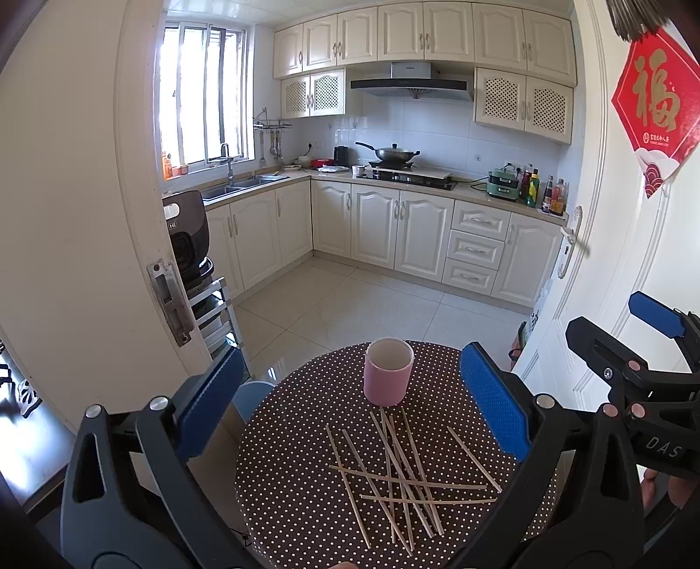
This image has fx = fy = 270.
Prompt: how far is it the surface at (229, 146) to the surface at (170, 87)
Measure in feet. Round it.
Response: Straight line: 3 feet.

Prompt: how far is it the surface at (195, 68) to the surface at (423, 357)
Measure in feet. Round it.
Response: Straight line: 8 feet.

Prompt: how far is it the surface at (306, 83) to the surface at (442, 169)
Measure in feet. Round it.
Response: Straight line: 5 feet.

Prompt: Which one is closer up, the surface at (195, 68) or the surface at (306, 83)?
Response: The surface at (195, 68) is nearer.

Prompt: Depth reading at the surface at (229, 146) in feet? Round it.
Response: Maybe 7 feet.

